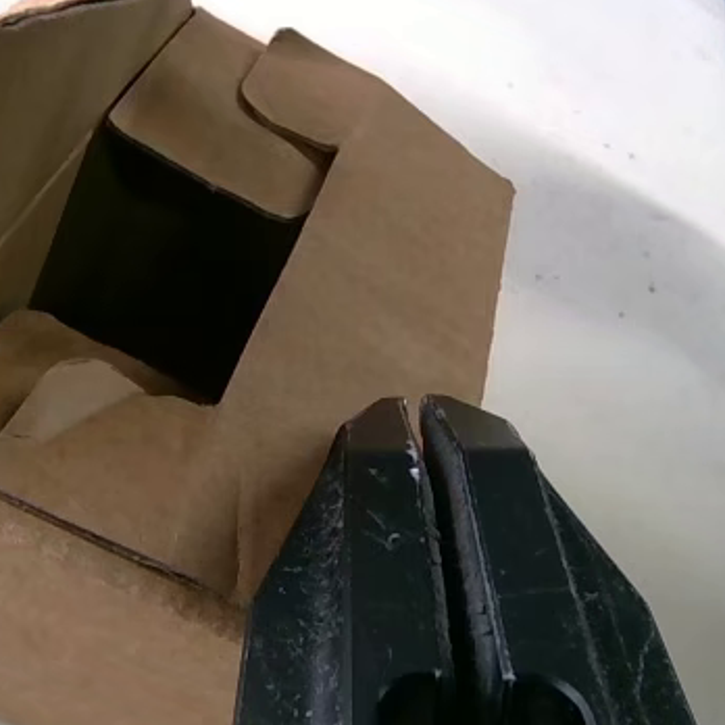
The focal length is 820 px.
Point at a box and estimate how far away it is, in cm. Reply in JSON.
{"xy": [40, 438], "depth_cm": 8.6}
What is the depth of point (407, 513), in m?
0.07
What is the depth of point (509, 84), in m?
0.32
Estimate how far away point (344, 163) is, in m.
0.13
